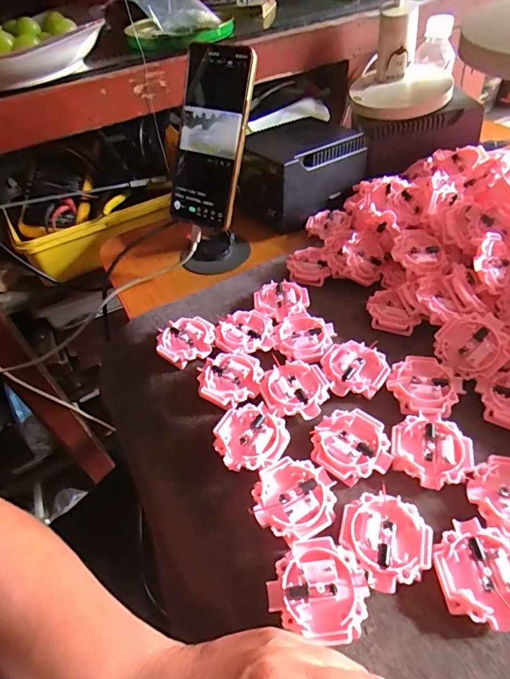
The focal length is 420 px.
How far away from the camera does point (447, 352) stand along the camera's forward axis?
1.148 feet

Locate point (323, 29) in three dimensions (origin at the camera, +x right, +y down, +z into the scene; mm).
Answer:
(90, -410, 556)

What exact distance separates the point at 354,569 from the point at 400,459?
0.080 m

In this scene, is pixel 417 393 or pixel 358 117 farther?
pixel 358 117

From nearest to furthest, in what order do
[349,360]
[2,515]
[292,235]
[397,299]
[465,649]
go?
[465,649] → [2,515] → [349,360] → [397,299] → [292,235]

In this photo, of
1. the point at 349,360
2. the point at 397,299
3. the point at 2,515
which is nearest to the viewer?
the point at 2,515

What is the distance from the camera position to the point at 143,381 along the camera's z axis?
378 millimetres

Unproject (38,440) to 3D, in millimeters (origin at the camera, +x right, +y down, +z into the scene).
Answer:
(-476, 223, 929)

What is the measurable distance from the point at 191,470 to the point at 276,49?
52.2cm

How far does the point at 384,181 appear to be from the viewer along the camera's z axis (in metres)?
0.484

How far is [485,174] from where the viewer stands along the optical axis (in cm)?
41.9

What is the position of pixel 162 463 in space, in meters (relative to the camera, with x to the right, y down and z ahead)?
(-0.073, 0.098, 0.333)

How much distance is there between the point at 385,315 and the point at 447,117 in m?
0.322

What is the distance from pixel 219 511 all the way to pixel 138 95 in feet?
1.484

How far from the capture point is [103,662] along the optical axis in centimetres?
20.6

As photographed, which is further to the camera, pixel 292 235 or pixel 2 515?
pixel 292 235

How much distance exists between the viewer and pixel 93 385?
2.544 ft

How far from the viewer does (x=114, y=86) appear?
47.0 cm

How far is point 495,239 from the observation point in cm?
36.7

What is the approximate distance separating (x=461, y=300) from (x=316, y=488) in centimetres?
21.1

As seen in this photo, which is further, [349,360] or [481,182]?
[481,182]

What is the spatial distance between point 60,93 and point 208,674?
526mm

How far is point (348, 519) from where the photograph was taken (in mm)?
266
